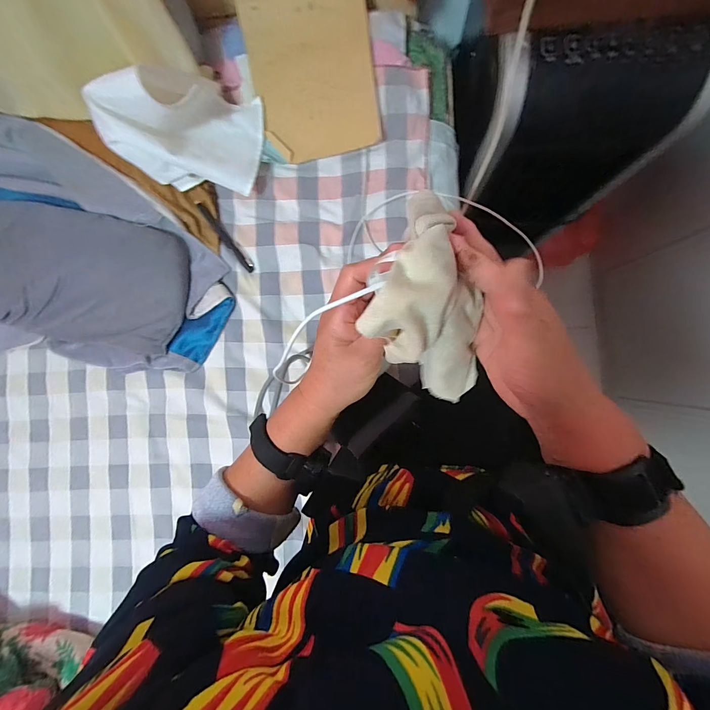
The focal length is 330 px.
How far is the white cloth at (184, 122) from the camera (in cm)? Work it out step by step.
Edges: (83, 99), (264, 141)
Real span across the view ≈ 26.0 cm
Apparent span = √((264 − 83)² + (141 − 99)²) = 186 px
Depth = focal length × real span ÷ apparent span = 330 × 26.0 ÷ 186 = 46.1 cm
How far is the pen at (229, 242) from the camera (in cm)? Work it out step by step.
Edges: (199, 203), (251, 273)
Real span across the view ≈ 14.1 cm
Apparent span = √((251 − 199)² + (273 − 203)²) = 87 px
Depth = focal length × real span ÷ apparent span = 330 × 14.1 ÷ 87 = 53.5 cm
